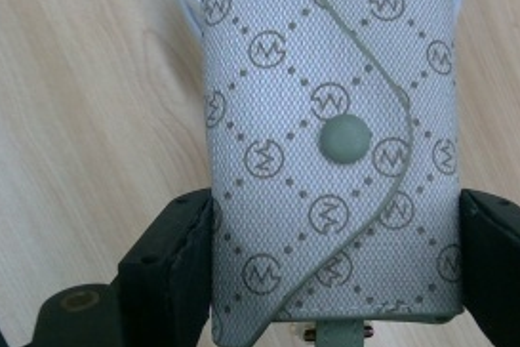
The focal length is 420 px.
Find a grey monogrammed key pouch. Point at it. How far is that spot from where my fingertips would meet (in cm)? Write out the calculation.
Where the fingertips would meet: pixel (334, 214), depth ~ 11.2 cm
Grey monogrammed key pouch: pixel (332, 142), depth ~ 8.2 cm
Forward = object depth - fingertip depth = 8.2 - 11.2 = -3.0 cm
Right of the fingertips ~ -0.3 cm
Down from the fingertips ~ -1.6 cm
Straight-line distance = sqrt(forward**2 + right**2 + down**2) = sqrt((-3.0)**2 + (-0.3)**2 + (-1.6)**2) = 3.4 cm
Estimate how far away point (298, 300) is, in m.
0.083
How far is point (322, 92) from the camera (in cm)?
8.3
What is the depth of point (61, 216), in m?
0.214
